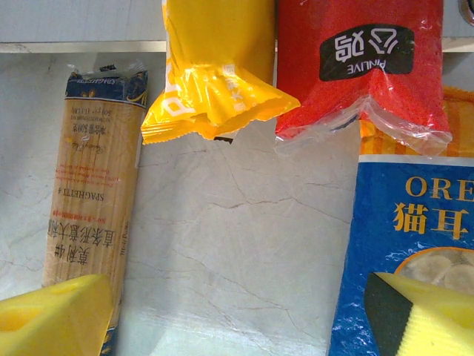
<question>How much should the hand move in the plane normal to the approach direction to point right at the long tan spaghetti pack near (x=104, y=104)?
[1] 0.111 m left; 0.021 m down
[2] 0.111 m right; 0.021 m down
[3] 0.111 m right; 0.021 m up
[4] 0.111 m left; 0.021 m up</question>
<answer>[4]</answer>
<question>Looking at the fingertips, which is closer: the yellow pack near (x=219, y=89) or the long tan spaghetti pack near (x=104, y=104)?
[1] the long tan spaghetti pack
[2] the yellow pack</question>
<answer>[2]</answer>
